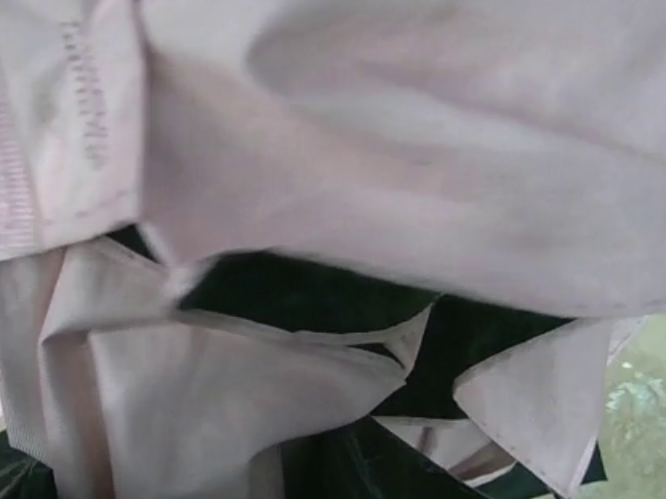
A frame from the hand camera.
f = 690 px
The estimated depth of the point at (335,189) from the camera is 3 in.
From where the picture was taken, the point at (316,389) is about 4 in away.
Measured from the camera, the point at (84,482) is 3 in away.
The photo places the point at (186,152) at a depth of 3 in.
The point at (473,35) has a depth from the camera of 3 in.
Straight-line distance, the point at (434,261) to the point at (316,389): 1 in.
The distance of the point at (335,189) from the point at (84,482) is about 2 in.
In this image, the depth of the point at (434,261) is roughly 3 in.
